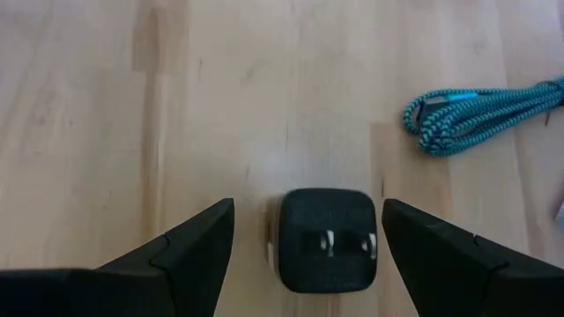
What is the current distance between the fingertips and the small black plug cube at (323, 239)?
27 mm
